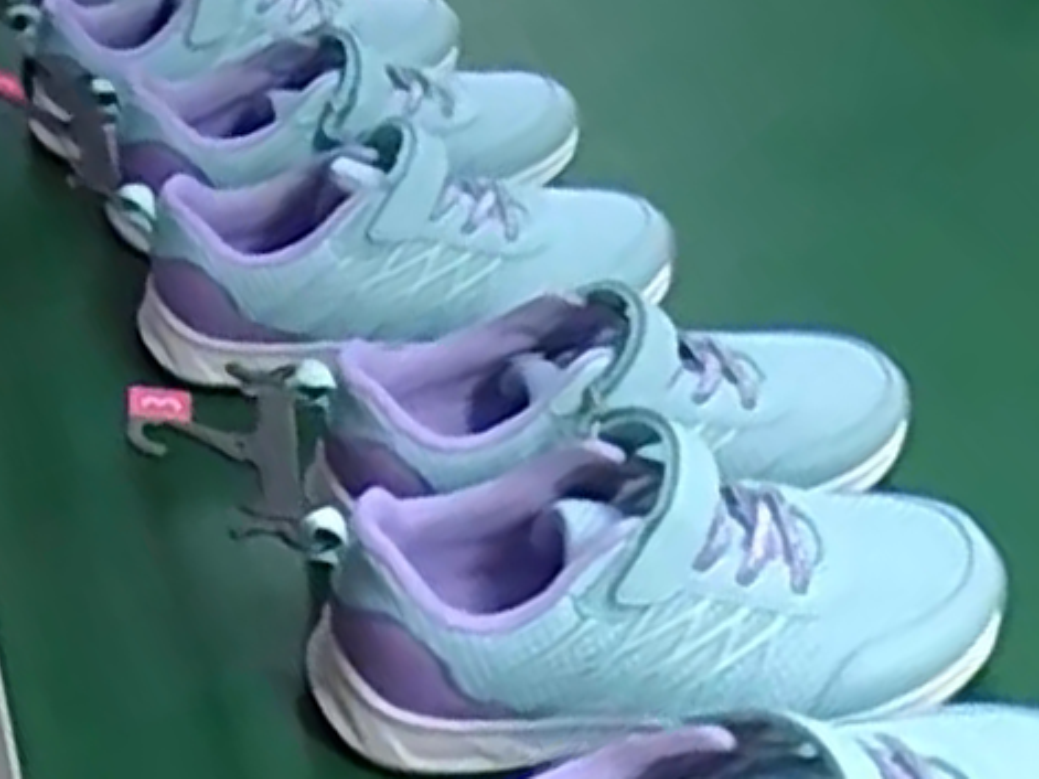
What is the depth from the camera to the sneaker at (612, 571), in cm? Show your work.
Opposite edges: (305, 651), (998, 549)
Actual span parallel to the image plane: about 23.8 cm
Apparent span = sqrt((998 - 305)^2 + (651 - 549)^2) = 700 px
Focal length: about 1590 px
Distance from the camera = focal length * actual span / apparent span = 1590 * 23.8 / 700 = 54.1 cm
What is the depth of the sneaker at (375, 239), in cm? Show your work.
Opposite edges: (137, 327), (669, 221)
Actual span parallel to the image plane: about 23.8 cm
Apparent span = sqrt((669 - 137)^2 + (327 - 221)^2) = 542 px
Distance from the camera = focal length * actual span / apparent span = 1590 * 23.8 / 542 = 69.8 cm
